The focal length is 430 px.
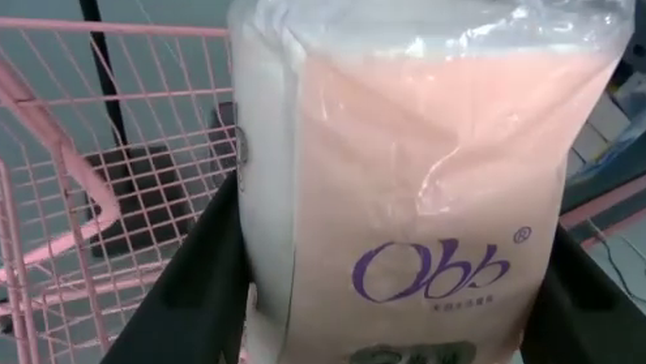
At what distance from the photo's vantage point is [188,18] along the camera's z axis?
158.6 cm

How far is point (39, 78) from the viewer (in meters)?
1.259

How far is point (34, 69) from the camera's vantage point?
49.93 inches

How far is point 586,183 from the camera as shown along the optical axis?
845 millimetres

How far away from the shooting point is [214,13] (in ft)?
5.397

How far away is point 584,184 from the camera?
0.841 metres

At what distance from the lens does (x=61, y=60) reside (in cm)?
130.7

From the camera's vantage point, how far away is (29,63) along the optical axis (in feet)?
4.179

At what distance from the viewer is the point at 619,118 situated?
653mm
